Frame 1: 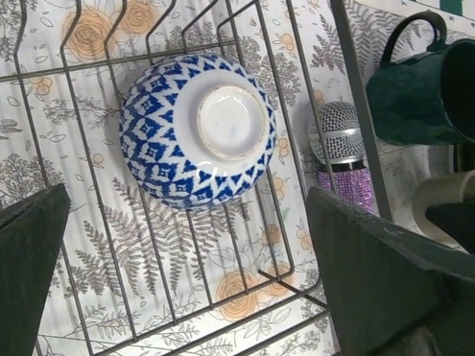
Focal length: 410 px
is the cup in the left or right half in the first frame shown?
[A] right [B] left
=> A
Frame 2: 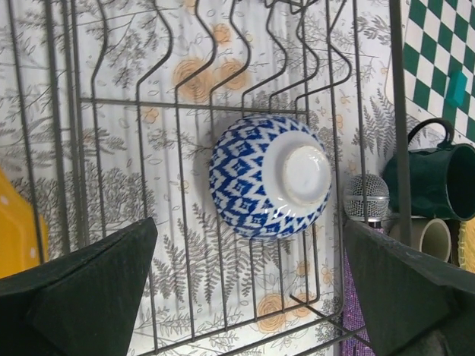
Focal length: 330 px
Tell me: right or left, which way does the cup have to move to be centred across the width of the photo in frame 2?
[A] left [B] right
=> A
